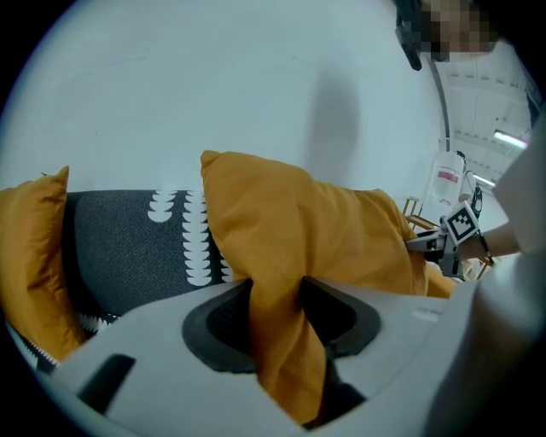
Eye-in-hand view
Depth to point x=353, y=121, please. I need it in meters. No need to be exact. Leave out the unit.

0.32

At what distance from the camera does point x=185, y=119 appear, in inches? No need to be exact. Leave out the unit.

7

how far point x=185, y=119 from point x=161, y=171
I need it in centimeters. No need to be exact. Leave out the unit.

11

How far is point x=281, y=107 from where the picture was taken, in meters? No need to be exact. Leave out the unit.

0.24

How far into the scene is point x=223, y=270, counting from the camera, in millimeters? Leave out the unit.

230

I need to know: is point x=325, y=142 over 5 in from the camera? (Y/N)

Y

